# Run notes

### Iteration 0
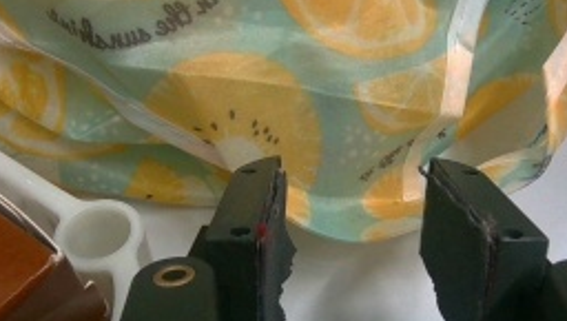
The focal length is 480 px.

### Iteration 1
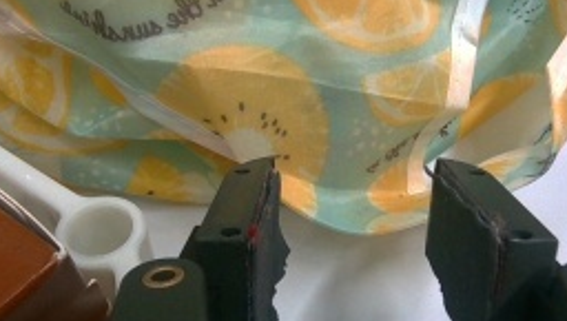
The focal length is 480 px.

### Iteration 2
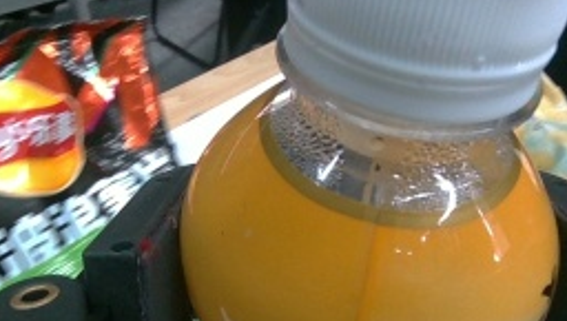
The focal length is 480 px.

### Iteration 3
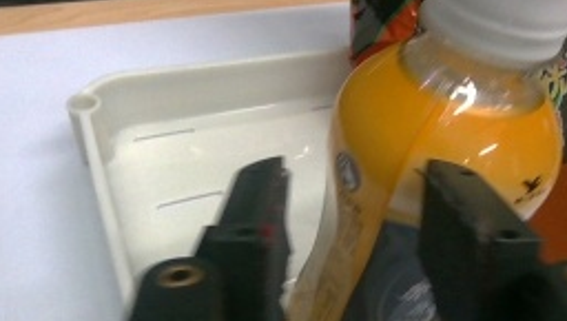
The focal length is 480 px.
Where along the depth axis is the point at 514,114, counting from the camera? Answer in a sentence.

The camera sees the point at 514,114 at a depth of 10.3 cm.

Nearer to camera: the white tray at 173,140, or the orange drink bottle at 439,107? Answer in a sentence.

Between the white tray at 173,140 and the orange drink bottle at 439,107, the one closer to the camera is the orange drink bottle.

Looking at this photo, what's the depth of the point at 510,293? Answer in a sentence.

The distance between the lens and the point at 510,293 is 7.1 cm.

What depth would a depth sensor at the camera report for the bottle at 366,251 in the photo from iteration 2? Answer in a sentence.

The camera's distance to the bottle at 366,251 in the photo from iteration 2 comes out to 6.3 cm.

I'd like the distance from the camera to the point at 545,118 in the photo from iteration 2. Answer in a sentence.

Measured from the camera, the point at 545,118 in the photo from iteration 2 is 38.3 cm away.

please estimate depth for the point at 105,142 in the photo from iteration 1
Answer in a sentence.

Seen from the camera, the point at 105,142 in the photo from iteration 1 lies at a depth of 11.4 cm.

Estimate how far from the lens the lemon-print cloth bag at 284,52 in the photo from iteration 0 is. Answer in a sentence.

As far as I can tell, the lemon-print cloth bag at 284,52 in the photo from iteration 0 is 10.4 cm from the camera.

